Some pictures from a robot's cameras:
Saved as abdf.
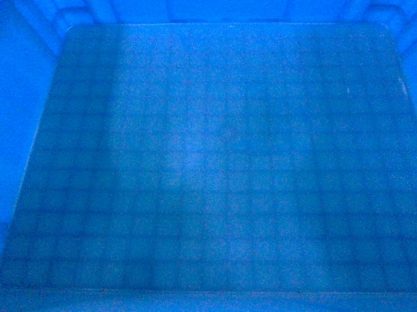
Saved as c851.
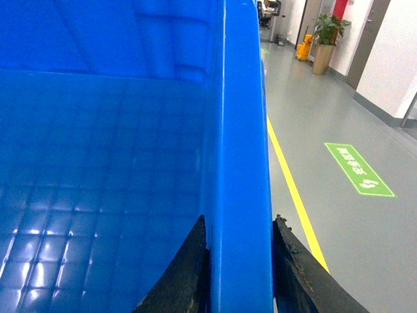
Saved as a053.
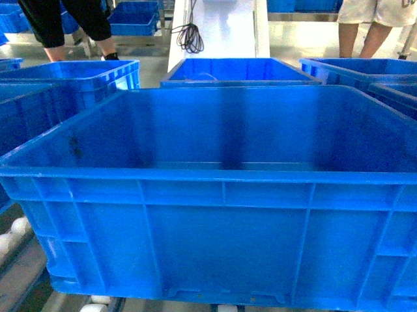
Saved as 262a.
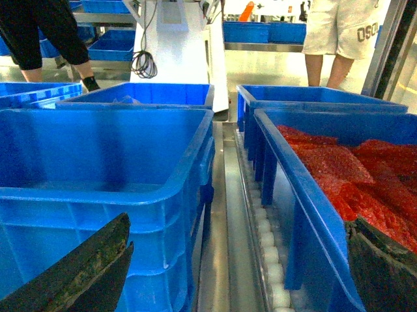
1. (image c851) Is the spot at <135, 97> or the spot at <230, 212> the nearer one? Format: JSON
{"answer": "spot at <230, 212>"}
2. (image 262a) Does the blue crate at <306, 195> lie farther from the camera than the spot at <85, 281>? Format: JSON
{"answer": true}
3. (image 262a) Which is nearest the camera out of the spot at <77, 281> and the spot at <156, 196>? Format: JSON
{"answer": "spot at <77, 281>"}
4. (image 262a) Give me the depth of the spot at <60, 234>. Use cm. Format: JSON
{"answer_cm": 20.5}
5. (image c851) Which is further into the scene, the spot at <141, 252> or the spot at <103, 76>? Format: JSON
{"answer": "spot at <103, 76>"}
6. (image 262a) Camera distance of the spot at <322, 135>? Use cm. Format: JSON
{"answer_cm": 58.4}
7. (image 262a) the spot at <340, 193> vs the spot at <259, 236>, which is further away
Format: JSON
{"answer": "spot at <259, 236>"}
